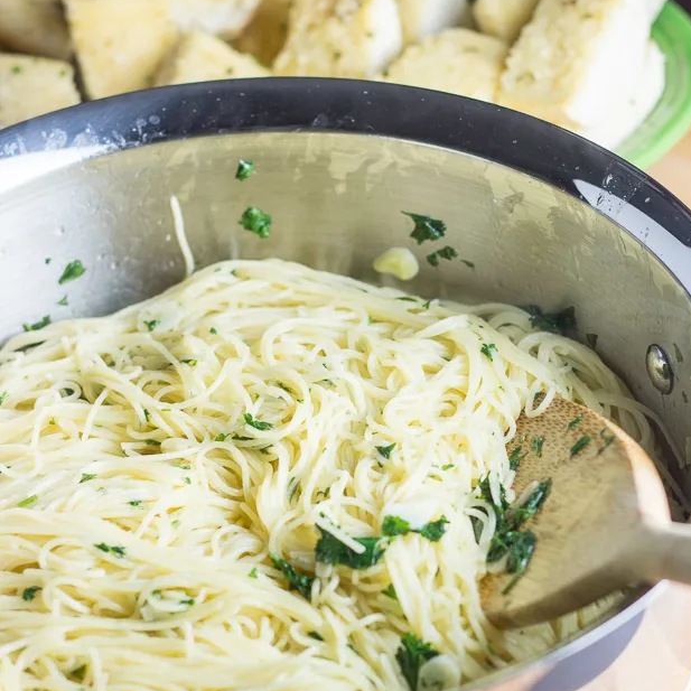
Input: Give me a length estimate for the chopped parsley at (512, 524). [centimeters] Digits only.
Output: 3.1
